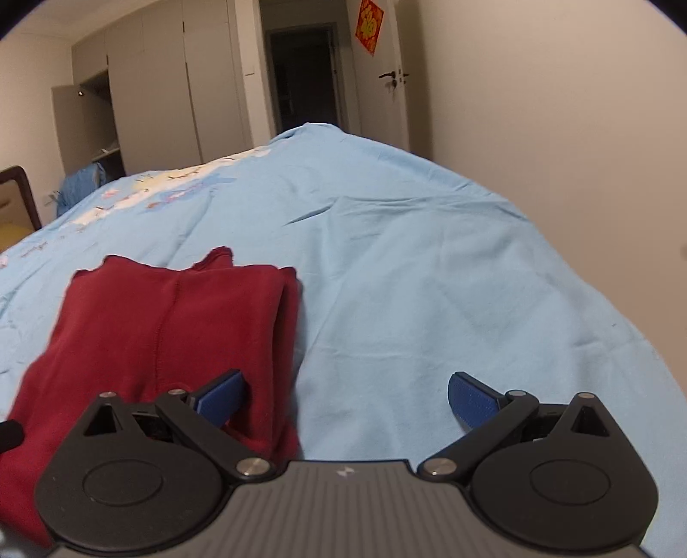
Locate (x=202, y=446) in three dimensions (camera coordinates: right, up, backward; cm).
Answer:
(-3.4, -3.5, -6.3)

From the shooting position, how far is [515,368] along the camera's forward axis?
5.75 inches

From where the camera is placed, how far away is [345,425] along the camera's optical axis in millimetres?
143

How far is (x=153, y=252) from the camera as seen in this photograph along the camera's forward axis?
0.392 meters

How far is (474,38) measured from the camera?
1315 millimetres

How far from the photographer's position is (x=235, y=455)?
0.062 m

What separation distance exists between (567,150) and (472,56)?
91.7 cm

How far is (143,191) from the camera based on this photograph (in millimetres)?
1056

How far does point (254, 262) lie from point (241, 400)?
0.641ft

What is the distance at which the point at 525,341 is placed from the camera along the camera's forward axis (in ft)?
0.522

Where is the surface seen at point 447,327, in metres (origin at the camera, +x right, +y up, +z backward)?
(0.059, -0.019, -0.183)

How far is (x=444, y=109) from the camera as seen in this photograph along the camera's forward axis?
195.7 centimetres

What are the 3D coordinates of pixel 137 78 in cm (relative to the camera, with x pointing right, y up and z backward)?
(-193.0, 199.5, -190.9)

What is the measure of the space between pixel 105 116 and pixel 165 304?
378.4 centimetres

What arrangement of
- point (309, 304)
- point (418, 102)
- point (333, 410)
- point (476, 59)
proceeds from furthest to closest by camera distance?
point (418, 102) → point (476, 59) → point (309, 304) → point (333, 410)

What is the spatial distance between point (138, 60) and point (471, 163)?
3.028m

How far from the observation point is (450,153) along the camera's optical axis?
2093mm

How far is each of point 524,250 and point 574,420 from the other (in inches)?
9.92

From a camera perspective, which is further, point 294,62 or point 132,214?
point 294,62

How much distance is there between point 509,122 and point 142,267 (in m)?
1.795

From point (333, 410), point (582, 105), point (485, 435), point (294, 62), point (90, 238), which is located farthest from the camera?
point (294, 62)

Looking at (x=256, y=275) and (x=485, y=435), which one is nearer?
(x=485, y=435)

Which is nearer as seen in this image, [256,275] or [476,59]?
[256,275]
